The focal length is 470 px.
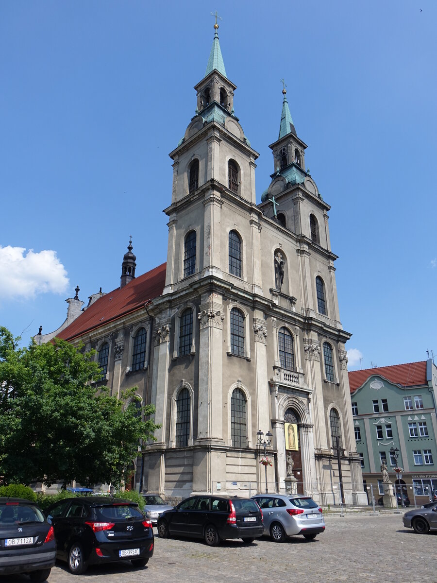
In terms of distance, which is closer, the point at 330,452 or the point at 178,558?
the point at 178,558

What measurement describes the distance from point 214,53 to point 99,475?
36.4 metres

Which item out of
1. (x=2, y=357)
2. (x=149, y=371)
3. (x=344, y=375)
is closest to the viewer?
(x=2, y=357)

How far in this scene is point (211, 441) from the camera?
2441cm

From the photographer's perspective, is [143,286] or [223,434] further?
[143,286]

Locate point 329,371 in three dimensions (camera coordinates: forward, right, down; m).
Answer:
(36.19, 8.50, 6.09)

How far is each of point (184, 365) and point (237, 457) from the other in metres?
6.04

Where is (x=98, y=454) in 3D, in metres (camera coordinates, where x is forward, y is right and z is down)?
(19.12, -4.85, 6.55)

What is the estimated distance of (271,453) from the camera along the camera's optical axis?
2764 centimetres

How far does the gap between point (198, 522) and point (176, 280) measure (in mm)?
19080

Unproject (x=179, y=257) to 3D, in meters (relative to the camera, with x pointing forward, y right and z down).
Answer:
(32.34, -2.67, -2.33)

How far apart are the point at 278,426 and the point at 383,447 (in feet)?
87.7

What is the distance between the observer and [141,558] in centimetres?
1045

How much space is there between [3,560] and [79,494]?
1659cm

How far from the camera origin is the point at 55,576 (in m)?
9.70

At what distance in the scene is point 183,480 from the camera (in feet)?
83.0

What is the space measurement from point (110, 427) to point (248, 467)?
404 inches

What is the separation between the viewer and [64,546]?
10562mm

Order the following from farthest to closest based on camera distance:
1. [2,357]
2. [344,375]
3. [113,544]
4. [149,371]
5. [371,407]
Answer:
[371,407], [344,375], [149,371], [2,357], [113,544]

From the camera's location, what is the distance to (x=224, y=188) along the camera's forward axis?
31.8 meters

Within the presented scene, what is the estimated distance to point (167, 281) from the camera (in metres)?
32.0

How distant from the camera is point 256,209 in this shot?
3397 centimetres

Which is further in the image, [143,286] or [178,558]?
[143,286]
